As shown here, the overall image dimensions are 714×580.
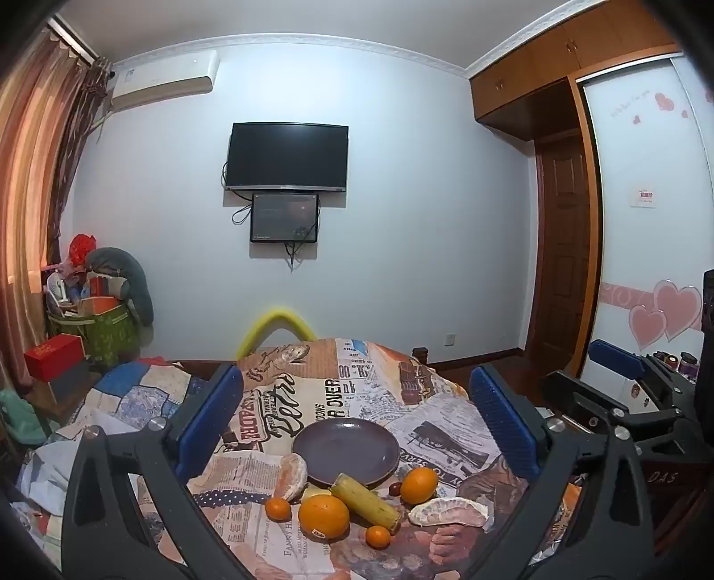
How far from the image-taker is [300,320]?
1686 mm

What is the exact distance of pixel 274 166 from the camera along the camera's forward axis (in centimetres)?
144.0

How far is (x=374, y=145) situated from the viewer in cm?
164.3

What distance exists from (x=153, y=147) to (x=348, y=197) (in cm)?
139.9

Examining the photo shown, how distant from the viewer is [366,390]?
71.5 cm

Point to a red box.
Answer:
(56, 357)

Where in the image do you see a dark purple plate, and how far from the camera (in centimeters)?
(346, 451), 44.5 centimeters

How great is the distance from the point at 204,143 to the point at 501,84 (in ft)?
6.925

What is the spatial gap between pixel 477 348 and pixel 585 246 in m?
1.256

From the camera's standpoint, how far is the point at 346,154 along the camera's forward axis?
5.057 feet

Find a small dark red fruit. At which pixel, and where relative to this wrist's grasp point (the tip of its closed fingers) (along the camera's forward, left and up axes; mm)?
[394, 489], offset (205, -56, -274)

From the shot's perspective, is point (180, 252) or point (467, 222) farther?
point (467, 222)

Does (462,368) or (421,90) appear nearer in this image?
(421,90)

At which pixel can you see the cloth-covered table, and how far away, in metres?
(451, 428), 0.525 metres

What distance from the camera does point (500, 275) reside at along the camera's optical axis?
207.4 centimetres

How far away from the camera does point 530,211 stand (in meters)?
2.081

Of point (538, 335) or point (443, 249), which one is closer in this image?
point (443, 249)

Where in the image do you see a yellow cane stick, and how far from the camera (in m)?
[366, 502], 0.274 m

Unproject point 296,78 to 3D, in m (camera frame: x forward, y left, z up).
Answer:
(1.430, 0.413, 1.420)

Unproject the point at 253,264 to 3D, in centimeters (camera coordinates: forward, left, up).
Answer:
(156.8, 63.0, 14.1)

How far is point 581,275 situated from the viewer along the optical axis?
1596 millimetres

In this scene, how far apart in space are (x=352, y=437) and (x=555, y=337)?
2.163 metres
